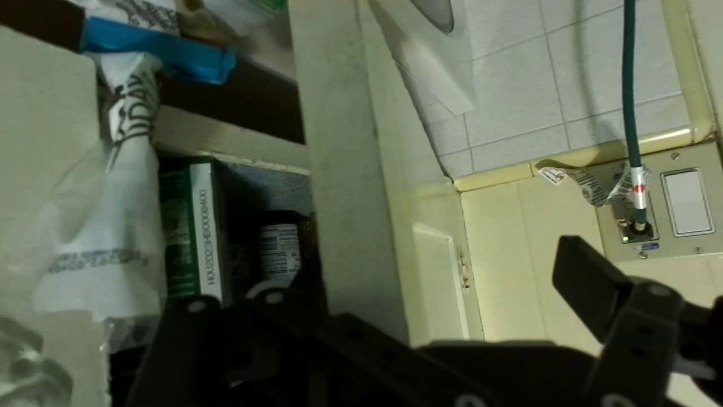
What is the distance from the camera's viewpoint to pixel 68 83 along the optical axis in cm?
15.6

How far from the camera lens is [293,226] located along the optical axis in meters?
0.465

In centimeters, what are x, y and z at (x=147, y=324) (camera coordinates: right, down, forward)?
(-7.7, 4.2, 14.7)

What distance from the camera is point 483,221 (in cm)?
54.3

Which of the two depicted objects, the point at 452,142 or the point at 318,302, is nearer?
the point at 318,302

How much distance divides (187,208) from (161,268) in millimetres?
86

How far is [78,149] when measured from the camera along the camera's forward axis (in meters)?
0.154

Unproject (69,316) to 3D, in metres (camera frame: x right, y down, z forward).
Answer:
(-0.098, 0.037, 0.138)

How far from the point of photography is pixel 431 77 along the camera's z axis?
1.336 ft

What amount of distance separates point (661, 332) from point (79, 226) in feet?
0.552

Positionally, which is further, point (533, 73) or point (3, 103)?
point (533, 73)

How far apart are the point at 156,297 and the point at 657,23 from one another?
0.518 meters

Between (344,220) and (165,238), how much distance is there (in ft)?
0.461

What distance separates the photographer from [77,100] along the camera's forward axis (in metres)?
0.158

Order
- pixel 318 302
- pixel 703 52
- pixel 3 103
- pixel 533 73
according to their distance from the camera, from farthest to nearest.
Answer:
1. pixel 533 73
2. pixel 703 52
3. pixel 3 103
4. pixel 318 302

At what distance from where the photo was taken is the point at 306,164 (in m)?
0.318

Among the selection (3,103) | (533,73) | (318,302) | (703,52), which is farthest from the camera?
(533,73)

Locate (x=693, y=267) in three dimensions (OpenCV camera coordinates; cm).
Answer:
(33.2, 6.3, 42.0)

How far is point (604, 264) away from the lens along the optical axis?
0.131 metres

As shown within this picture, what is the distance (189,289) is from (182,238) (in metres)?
0.028

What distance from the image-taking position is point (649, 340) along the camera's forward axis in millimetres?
88

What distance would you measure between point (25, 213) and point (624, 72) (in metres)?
0.421

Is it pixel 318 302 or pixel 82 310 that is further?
pixel 82 310
